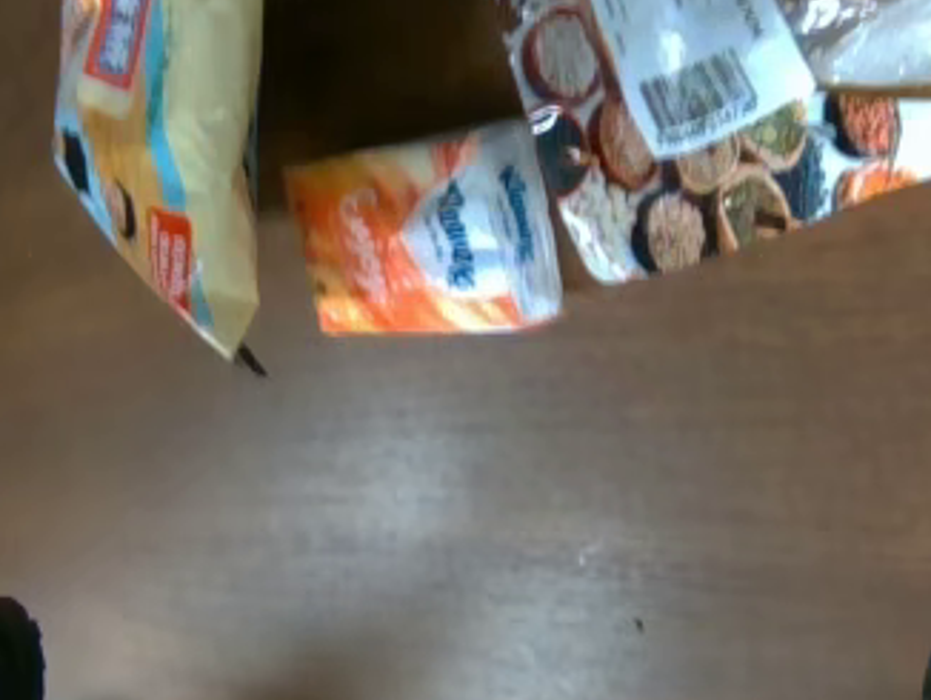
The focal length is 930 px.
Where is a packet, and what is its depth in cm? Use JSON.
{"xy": [421, 212], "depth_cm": 23.7}
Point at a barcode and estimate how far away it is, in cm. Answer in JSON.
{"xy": [701, 98], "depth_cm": 19.4}
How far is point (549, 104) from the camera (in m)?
0.217
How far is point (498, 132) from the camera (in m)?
0.233
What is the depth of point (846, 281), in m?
0.210
